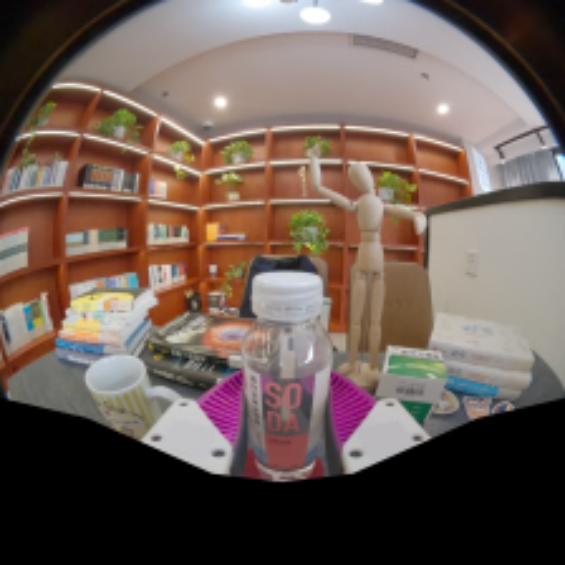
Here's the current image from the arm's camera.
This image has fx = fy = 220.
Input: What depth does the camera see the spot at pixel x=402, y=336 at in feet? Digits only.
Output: 2.5
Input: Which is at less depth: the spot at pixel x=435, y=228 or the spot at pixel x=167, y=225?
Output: spot at pixel x=435, y=228
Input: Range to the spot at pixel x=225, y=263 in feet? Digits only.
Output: 7.7
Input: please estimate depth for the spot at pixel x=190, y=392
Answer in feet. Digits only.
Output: 0.8
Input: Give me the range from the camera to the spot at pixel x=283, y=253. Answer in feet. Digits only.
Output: 7.2
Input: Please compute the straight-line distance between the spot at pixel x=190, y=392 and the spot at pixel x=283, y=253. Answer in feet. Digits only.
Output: 6.5
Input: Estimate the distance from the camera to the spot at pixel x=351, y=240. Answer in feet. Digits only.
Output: 6.8
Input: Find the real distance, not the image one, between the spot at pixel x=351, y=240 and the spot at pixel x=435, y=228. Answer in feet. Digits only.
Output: 4.0
